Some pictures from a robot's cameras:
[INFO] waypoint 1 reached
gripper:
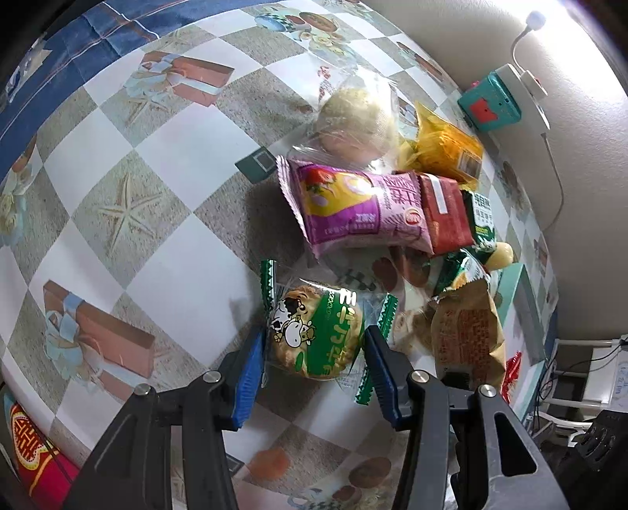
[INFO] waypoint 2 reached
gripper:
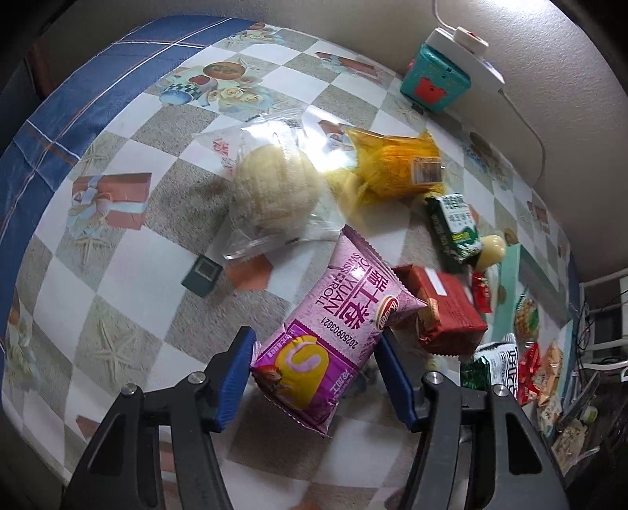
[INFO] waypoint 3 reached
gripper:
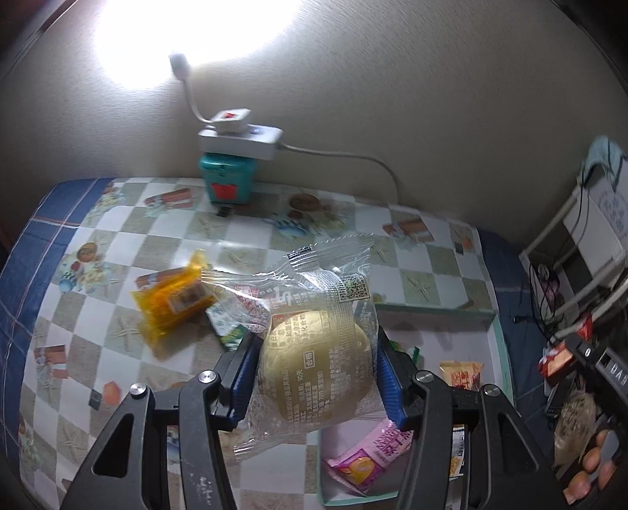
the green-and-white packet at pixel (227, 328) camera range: 24.1 centimetres
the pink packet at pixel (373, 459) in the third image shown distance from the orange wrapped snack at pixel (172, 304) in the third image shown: 25.9 centimetres
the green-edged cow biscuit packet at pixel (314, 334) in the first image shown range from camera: 11.2 centimetres
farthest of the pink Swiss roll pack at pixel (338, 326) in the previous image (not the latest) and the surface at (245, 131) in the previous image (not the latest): The surface at (245, 131) in the previous image (not the latest)
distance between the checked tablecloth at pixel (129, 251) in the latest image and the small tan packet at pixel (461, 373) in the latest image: 49.4 centimetres
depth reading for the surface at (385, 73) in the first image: 19.9 centimetres
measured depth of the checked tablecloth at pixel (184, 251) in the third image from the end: 12.3 centimetres
